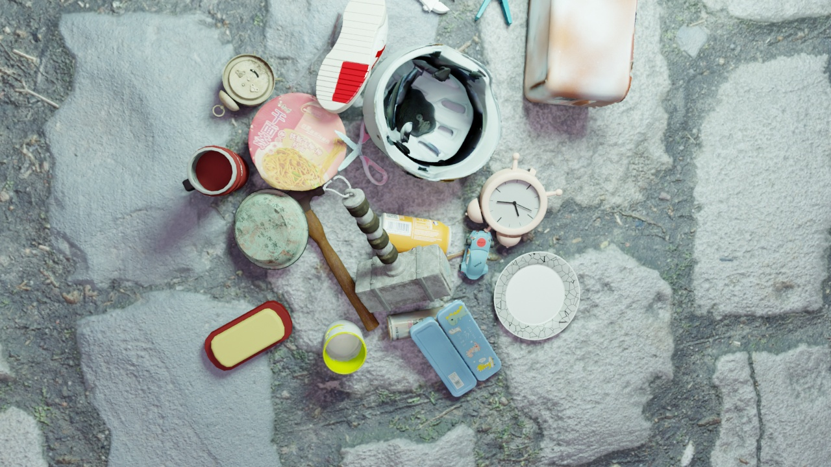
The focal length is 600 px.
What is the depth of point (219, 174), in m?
1.010
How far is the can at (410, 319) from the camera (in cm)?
121.2
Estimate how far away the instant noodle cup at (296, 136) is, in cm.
112.9
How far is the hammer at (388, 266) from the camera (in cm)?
106.7
